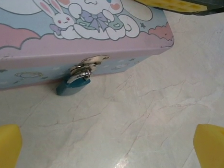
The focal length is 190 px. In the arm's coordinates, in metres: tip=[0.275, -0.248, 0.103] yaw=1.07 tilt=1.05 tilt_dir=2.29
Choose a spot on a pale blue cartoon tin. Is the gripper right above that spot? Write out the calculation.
Pale blue cartoon tin: pixel (51, 5)
Spot straight below the gripper: (54, 147)
Offset right in the picture ~ -0.036 m
Offset up in the picture ~ 0.076 m
Picture right, in the arm's axes = (cos(yaw), sin(yaw)) = (cos(1.07), sin(1.07)) = (0.480, 0.877)
Picture up, in the arm's axes = (-sin(yaw), cos(yaw)) = (-0.877, 0.480)
Move = offset right * picture right + offset up * picture up = -0.036 * (0.480, 0.877) + 0.076 * (-0.877, 0.480) = (-0.084, 0.005) m
Goal = tip + move = (0.275, -0.248) + (-0.084, 0.005) = (0.191, -0.243) m
Length of the move = sqrt((-0.084)**2 + 0.005**2) = 0.084 m
Lined up (within 0.02 m)? 0.084 >= 0.02, so no
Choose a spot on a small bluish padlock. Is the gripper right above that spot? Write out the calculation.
Small bluish padlock: pixel (72, 86)
Spot straight below the gripper: (54, 147)
Offset right in the picture ~ 0.002 m
Offset up in the picture ~ 0.047 m
Picture right, in the arm's axes = (cos(yaw), sin(yaw)) = (cos(1.07), sin(1.07)) = (0.480, 0.877)
Picture up, in the arm's axes = (-sin(yaw), cos(yaw)) = (-0.877, 0.480)
Move = offset right * picture right + offset up * picture up = 0.002 * (0.480, 0.877) + 0.047 * (-0.877, 0.480) = (-0.040, 0.024) m
Goal = tip + move = (0.275, -0.248) + (-0.040, 0.024) = (0.235, -0.224) m
Length of the move = sqrt((-0.040)**2 + 0.024**2) = 0.047 m
Lined up (within 0.02 m)? 0.047 >= 0.02, so no
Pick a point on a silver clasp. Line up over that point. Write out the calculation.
Silver clasp: pixel (86, 66)
Spot straight below the gripper: (54, 147)
Offset right in the picture ~ 0.002 m
Offset up in the picture ~ 0.053 m
Picture right, in the arm's axes = (cos(yaw), sin(yaw)) = (cos(1.07), sin(1.07)) = (0.480, 0.877)
Picture up, in the arm's axes = (-sin(yaw), cos(yaw)) = (-0.877, 0.480)
Move = offset right * picture right + offset up * picture up = 0.002 * (0.480, 0.877) + 0.053 * (-0.877, 0.480) = (-0.046, 0.027) m
Goal = tip + move = (0.275, -0.248) + (-0.046, 0.027) = (0.229, -0.221) m
Length of the move = sqrt((-0.046)**2 + 0.027**2) = 0.053 m
Lined up before the move (within 0.02 m)? 0.053 >= 0.02, so no
